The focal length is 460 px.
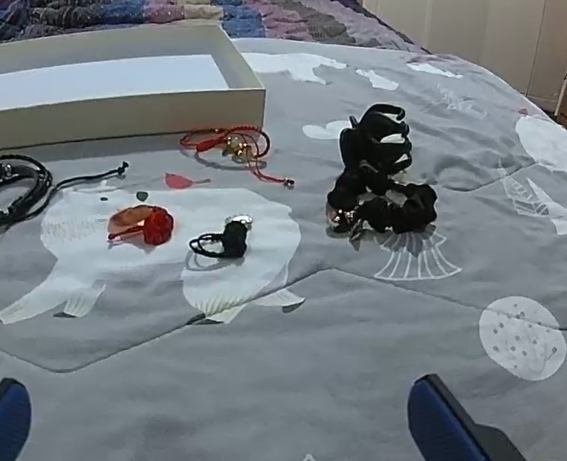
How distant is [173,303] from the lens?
205mm

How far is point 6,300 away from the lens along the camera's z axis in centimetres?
19.1

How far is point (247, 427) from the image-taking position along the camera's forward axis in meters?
0.159

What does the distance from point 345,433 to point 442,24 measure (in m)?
2.715

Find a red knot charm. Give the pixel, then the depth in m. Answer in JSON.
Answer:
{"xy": [146, 225], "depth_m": 0.240}

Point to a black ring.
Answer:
(227, 240)

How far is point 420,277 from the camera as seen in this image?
238 millimetres

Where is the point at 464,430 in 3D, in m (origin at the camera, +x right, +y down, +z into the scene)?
(0.038, 0.040, 0.083)

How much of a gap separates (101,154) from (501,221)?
0.942 feet

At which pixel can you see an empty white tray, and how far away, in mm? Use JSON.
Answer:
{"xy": [67, 125], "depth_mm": 310}

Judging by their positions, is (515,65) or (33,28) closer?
(33,28)

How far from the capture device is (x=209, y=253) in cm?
23.0

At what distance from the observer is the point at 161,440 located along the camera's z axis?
15.0 centimetres

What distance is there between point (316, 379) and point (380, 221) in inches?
4.39

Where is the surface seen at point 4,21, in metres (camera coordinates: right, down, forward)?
(-1.108, -0.881, 1.483)

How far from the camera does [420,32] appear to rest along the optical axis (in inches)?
94.51

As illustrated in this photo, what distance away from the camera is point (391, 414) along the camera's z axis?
6.69 inches

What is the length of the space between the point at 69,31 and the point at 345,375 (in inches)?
68.71

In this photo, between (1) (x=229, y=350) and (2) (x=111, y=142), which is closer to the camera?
(1) (x=229, y=350)

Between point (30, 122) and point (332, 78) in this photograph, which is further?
point (332, 78)

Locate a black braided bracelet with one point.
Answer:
(1, 195)
